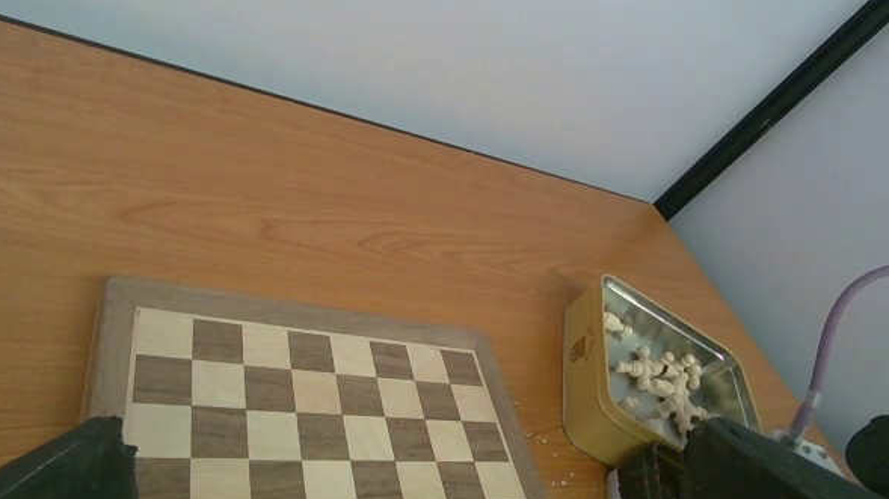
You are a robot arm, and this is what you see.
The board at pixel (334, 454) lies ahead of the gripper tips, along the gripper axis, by 189 mm.
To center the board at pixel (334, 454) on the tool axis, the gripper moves 43 mm left and 186 mm down.
